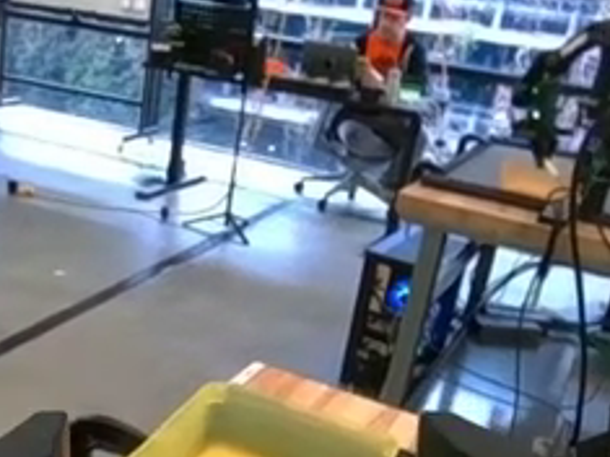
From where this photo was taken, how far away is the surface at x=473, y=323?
~3.02 m.
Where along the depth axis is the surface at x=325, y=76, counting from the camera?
~4.19 m.
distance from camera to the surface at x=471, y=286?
~3.05 m.
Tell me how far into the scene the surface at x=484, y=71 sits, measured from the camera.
~4.76 m.
